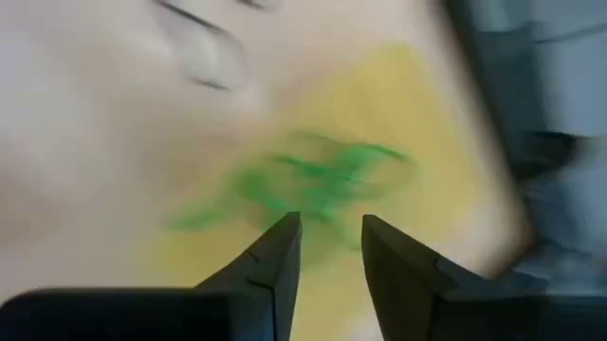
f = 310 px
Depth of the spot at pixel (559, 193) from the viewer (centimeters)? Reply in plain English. The z-distance from the camera to the spot at pixel (559, 193) is 29.7 cm.
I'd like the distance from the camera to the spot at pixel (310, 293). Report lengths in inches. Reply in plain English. The z-distance from the camera to the spot at pixel (310, 293) is 10.0 in.
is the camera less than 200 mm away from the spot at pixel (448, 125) No
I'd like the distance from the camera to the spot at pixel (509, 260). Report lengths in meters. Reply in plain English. In camera coordinates, the spot at pixel (509, 260) has a depth of 0.321 m.
